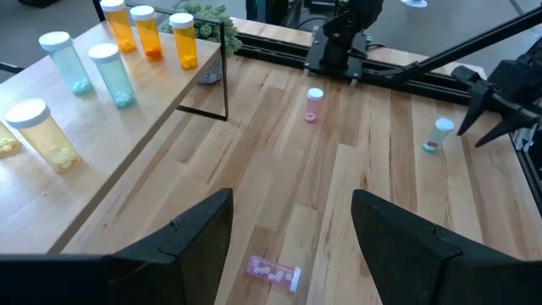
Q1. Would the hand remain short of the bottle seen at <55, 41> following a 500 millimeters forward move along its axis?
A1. No

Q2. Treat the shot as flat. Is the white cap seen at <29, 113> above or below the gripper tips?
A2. The white cap seen at <29, 113> appears above the gripper tips in the shot.

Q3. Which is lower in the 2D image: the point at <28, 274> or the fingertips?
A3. The point at <28, 274> is lower in the 2D image.

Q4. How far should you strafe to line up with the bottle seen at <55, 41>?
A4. Best guess: 22 centimeters to the left.

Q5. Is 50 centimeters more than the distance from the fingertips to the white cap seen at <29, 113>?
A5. Yes

